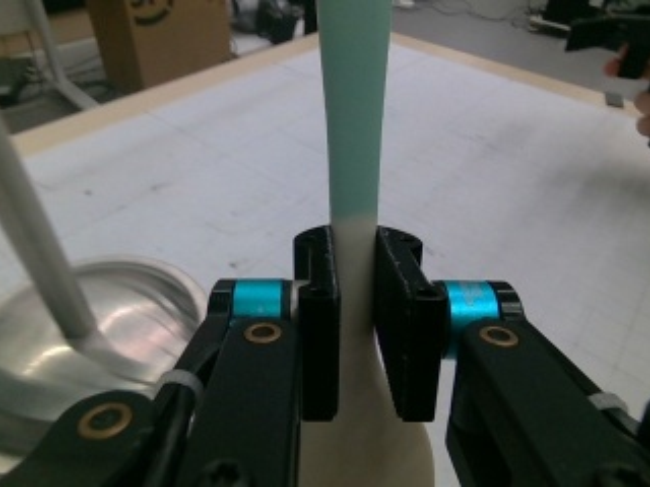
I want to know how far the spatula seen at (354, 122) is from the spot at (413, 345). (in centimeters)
4.3
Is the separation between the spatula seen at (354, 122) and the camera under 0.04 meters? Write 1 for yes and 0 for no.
0
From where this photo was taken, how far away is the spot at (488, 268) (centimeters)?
32.8
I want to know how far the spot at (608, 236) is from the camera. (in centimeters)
36.9
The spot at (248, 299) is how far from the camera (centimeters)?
7.7
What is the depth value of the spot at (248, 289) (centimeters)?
7.8
